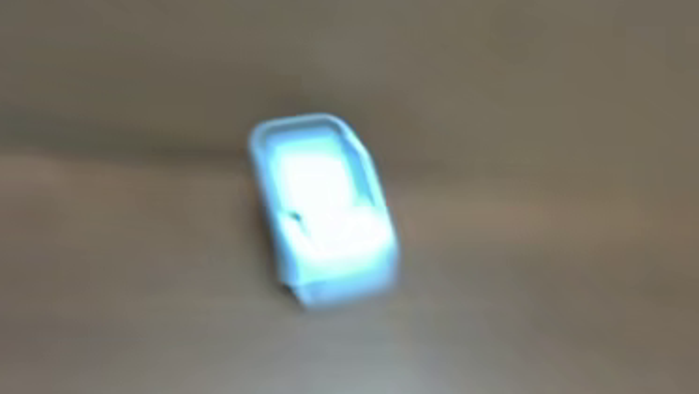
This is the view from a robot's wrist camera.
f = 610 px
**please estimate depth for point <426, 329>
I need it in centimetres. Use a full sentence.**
The distance from the camera to point <426, 329> is 53.5 centimetres.

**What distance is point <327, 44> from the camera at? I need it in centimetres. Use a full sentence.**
The camera sees point <327, 44> at a depth of 50.1 centimetres.

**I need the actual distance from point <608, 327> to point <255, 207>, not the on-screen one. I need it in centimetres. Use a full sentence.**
The estimated distance from point <255, 207> to point <608, 327> is 35.7 centimetres.

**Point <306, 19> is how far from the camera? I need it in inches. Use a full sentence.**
The distance between the lens and point <306, 19> is 19.0 inches.

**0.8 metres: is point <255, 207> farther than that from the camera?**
no

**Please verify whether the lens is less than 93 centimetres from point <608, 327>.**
yes

